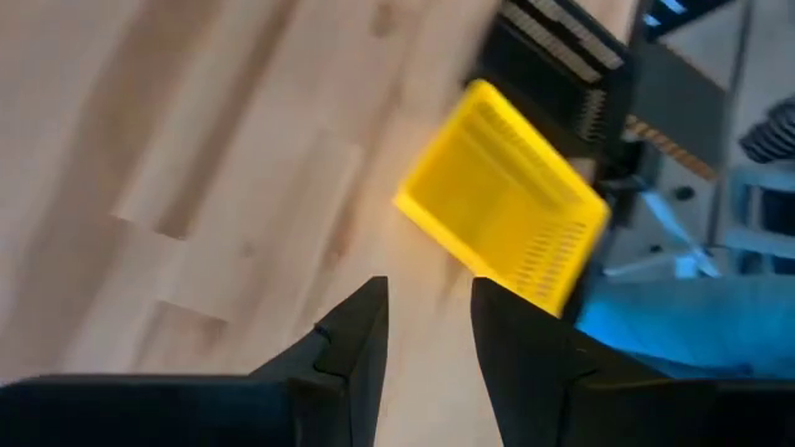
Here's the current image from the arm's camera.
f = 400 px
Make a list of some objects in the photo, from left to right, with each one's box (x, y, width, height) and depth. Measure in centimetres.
1. yellow plastic basket: [395, 81, 214, 236], 36.2 cm
2. black plastic crate: [471, 0, 164, 159], 40.3 cm

